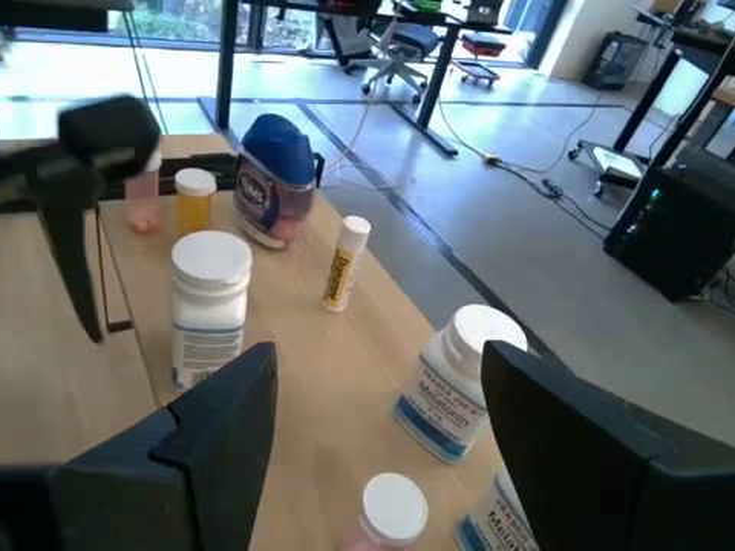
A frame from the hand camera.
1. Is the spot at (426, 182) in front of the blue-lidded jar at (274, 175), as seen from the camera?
No
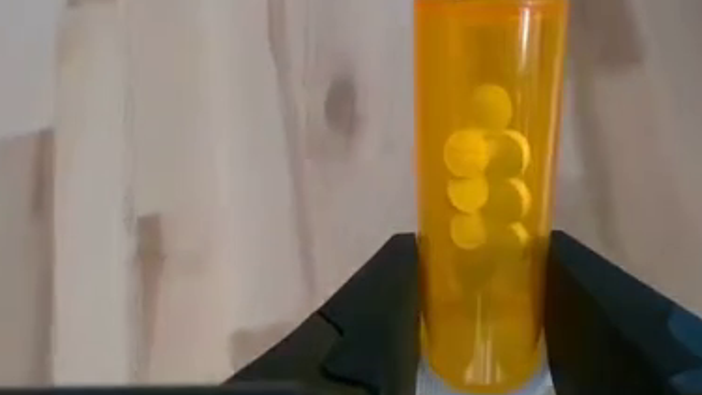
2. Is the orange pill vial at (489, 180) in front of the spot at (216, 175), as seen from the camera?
Yes
